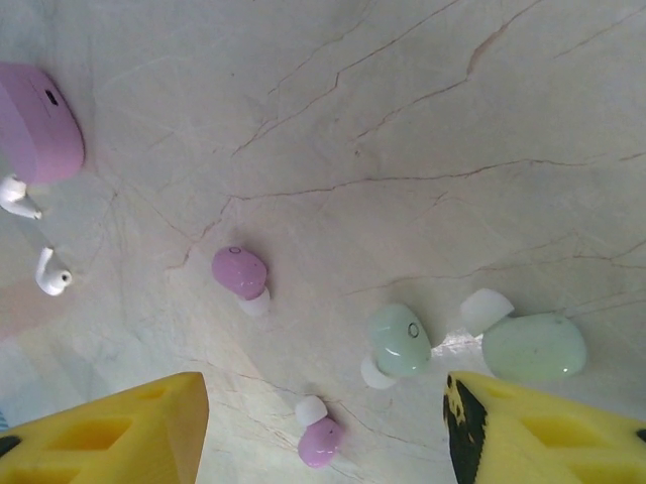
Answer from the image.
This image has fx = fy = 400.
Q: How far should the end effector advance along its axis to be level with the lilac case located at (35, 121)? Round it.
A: 11 centimetres
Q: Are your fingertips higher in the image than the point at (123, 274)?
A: No
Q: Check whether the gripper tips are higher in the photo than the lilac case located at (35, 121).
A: No
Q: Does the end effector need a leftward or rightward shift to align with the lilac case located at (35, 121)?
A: Left
